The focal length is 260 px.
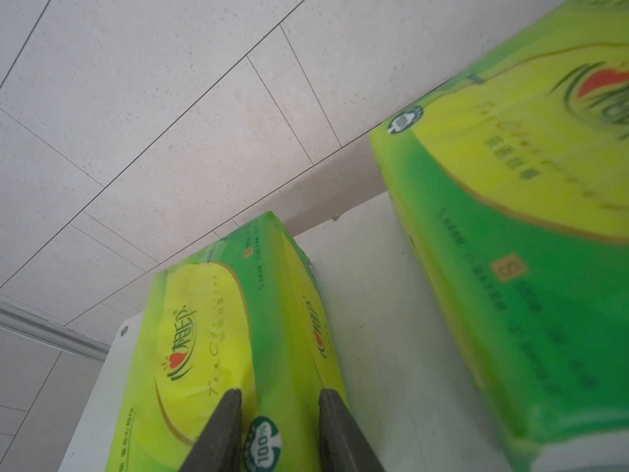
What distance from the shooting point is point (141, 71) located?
24.0 centimetres

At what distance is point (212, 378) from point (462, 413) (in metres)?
0.10

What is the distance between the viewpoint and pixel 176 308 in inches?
5.57

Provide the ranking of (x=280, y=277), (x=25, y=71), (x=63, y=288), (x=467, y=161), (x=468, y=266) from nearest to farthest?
(x=468, y=266)
(x=467, y=161)
(x=280, y=277)
(x=25, y=71)
(x=63, y=288)

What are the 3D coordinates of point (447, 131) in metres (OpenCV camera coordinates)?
(0.050, -0.037, 0.112)

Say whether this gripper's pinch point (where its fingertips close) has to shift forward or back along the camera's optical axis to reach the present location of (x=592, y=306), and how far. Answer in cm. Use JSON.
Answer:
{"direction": "back", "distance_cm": 2.9}

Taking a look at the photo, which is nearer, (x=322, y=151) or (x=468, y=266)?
(x=468, y=266)

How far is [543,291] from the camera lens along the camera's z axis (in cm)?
6.8

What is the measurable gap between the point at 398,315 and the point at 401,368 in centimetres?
2.6

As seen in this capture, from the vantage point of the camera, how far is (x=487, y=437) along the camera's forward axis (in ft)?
0.35

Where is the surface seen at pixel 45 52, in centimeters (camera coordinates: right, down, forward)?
(-24.6, -15.8, 21.8)

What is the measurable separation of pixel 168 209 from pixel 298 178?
18.2cm

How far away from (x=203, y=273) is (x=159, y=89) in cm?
20.7

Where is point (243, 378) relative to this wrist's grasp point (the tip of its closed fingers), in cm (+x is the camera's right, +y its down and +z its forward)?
(-1.5, -0.4, 0.4)

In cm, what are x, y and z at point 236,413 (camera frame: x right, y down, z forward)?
(-2.3, 4.9, 7.3)

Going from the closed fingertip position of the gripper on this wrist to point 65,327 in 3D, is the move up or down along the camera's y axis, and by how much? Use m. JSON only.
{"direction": "down", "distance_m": 0.133}

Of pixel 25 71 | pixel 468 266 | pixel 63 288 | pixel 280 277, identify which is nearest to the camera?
pixel 468 266

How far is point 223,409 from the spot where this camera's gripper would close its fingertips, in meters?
0.02

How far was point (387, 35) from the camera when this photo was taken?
26.0cm

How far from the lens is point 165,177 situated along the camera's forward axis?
0.31m

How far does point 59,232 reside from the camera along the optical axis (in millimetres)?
342

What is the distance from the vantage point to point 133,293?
45.2 cm

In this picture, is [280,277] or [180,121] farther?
[180,121]

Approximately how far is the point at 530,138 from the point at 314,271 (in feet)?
0.46

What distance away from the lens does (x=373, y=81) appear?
0.926ft

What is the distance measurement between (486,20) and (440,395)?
0.981 feet

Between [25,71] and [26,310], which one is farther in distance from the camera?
[26,310]
